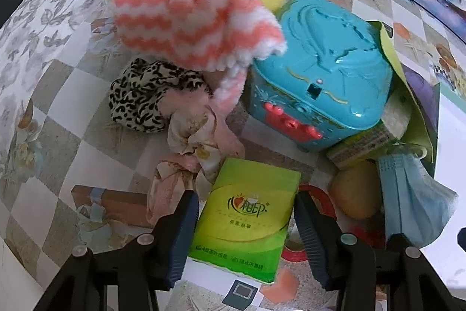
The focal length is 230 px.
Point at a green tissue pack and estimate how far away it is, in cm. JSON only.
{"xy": [240, 235], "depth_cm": 10.6}
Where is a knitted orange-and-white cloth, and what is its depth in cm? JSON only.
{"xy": [184, 8], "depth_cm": 9.8}
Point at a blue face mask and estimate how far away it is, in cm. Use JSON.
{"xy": [420, 205], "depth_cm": 12.8}
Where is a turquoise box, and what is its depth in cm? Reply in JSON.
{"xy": [322, 92], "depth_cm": 10.5}
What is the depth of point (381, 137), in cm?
12.4
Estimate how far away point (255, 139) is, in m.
0.18
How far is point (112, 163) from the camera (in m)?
0.17
